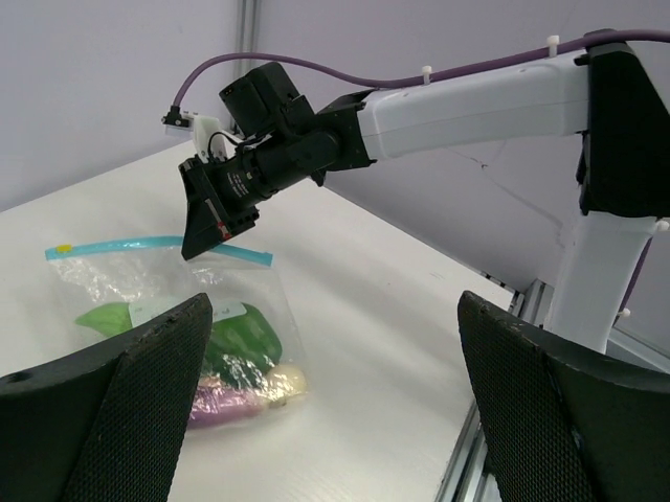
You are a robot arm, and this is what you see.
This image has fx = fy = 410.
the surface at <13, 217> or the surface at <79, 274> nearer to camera the surface at <79, 274>
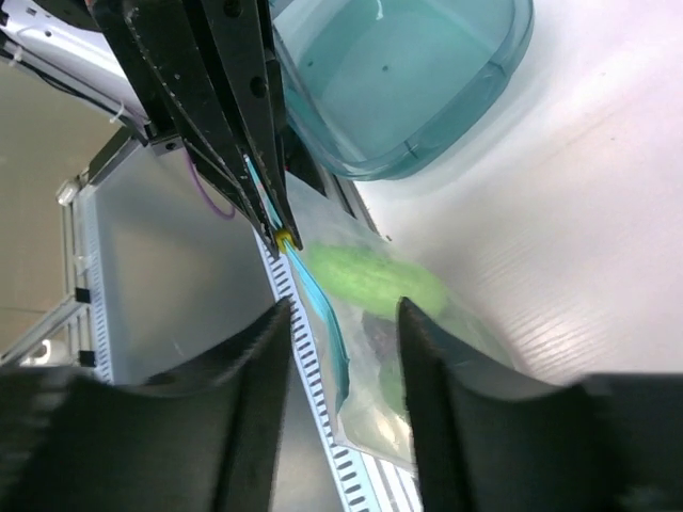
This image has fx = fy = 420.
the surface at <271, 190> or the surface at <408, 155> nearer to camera the surface at <271, 190>
